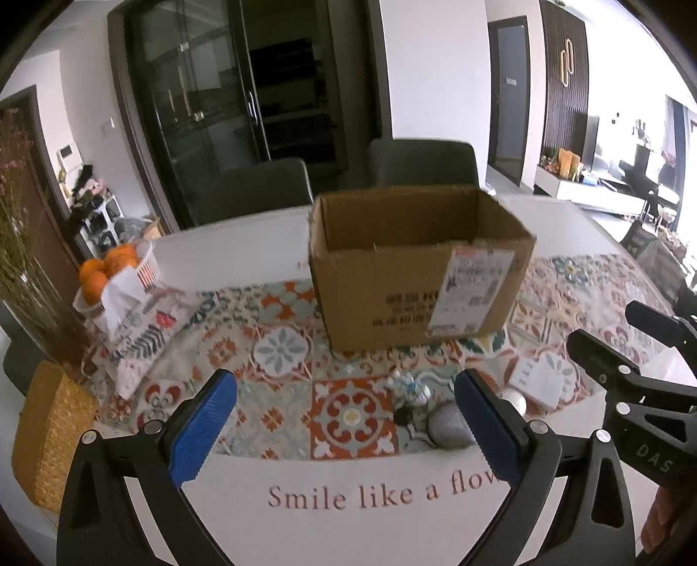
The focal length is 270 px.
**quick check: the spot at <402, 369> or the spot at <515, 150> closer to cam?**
spot at <402, 369>

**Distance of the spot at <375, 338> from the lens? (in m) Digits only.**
0.32

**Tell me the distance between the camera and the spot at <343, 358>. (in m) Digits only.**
0.34

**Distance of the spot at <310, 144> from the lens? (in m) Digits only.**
2.76

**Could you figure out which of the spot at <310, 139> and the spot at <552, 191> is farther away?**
spot at <310, 139>

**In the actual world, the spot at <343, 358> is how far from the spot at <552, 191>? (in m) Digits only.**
2.72

